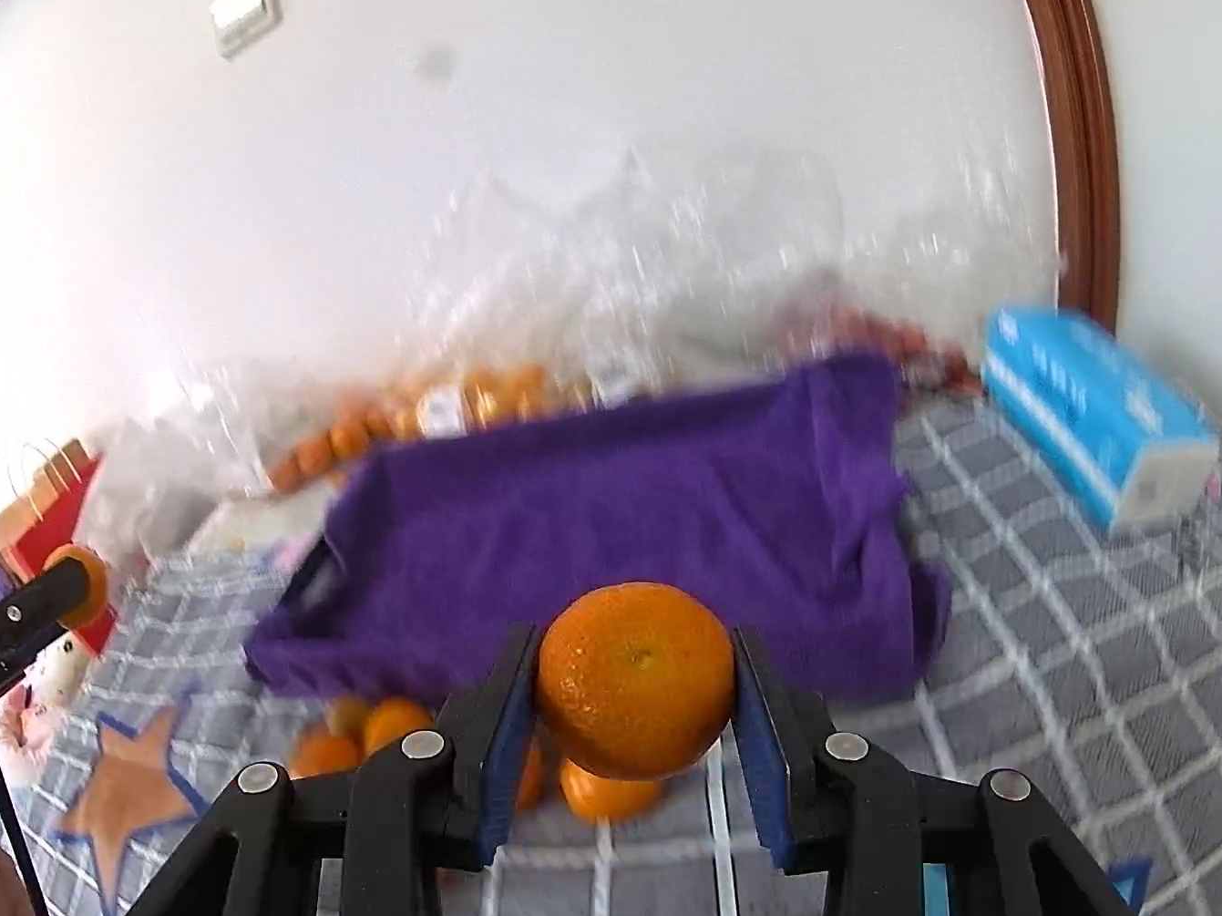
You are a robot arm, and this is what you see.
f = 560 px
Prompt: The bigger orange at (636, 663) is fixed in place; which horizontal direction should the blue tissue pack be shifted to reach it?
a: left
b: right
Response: a

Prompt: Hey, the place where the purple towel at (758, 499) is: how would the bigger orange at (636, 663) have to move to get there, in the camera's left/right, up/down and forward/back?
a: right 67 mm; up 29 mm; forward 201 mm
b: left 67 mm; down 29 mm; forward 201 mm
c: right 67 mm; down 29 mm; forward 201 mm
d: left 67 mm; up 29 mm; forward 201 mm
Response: a

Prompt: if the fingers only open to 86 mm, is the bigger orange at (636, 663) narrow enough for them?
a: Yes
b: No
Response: a

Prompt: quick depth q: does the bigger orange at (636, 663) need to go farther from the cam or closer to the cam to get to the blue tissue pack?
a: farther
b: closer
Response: a

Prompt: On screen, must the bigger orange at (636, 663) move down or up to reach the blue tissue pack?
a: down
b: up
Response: b

